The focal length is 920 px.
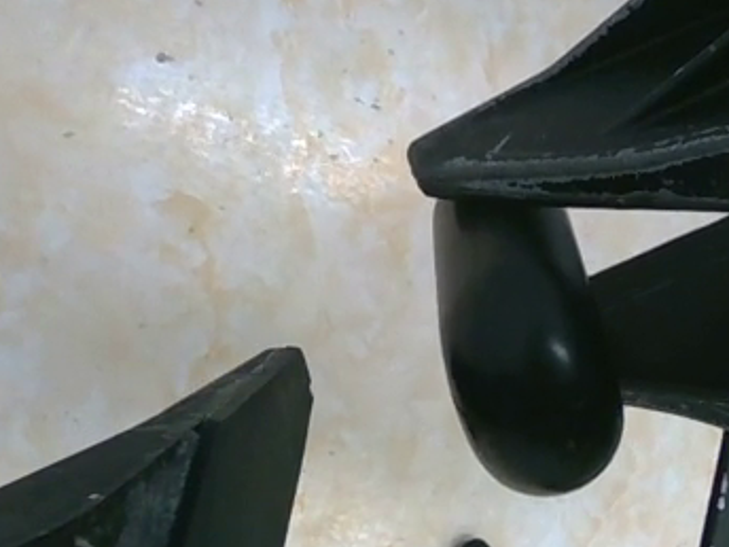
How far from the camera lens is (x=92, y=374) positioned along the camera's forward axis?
1.111 ft

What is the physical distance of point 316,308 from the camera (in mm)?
368

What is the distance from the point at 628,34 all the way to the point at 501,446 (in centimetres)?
7.1

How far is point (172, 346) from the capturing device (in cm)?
34.9

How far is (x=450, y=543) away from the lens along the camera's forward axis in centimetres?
38.2

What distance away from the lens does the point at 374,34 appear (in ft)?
1.26

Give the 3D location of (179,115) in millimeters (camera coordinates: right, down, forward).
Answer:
(-66, -58, 354)

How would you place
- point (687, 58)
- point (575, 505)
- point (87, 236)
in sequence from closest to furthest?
point (687, 58)
point (87, 236)
point (575, 505)

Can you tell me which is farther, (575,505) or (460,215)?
(575,505)

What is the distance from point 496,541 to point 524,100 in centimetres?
28.2

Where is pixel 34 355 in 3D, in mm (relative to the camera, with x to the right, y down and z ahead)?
(-108, 27, 333)

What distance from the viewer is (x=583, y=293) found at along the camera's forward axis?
0.14 m

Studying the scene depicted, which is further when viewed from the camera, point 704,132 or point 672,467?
point 672,467

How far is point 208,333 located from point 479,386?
9.39 inches

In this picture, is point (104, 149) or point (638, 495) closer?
point (104, 149)

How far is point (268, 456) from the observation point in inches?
5.13

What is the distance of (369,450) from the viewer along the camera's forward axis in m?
0.37

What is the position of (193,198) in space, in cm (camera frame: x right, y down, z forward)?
(-6.1, -2.8, 35.4)

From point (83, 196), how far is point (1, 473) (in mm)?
97

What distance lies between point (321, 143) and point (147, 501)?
0.29 m

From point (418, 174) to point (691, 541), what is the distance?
34.8 cm

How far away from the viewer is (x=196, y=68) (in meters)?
0.36

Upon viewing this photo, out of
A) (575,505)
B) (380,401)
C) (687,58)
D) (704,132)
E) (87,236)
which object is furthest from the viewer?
(575,505)
